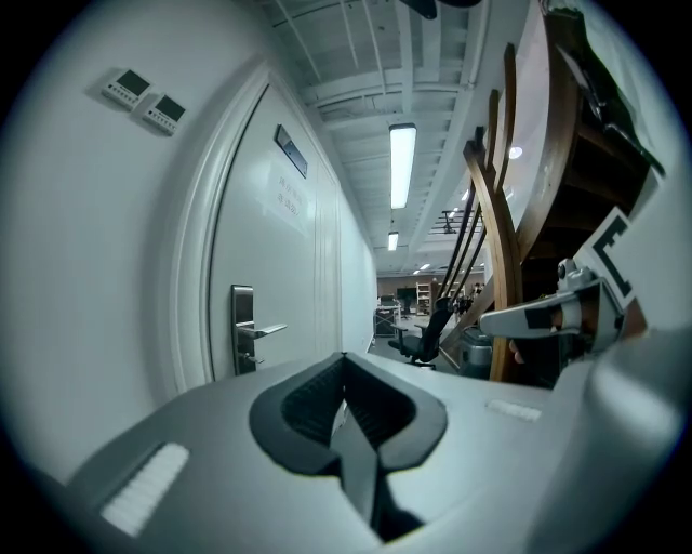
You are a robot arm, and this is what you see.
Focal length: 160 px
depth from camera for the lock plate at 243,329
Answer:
372 mm
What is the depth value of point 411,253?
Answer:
3419 mm
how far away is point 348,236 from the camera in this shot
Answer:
1612 mm
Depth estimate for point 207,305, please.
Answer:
296 mm
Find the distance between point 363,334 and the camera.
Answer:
2228 mm
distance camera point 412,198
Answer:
2163 mm
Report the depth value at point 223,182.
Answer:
326 mm
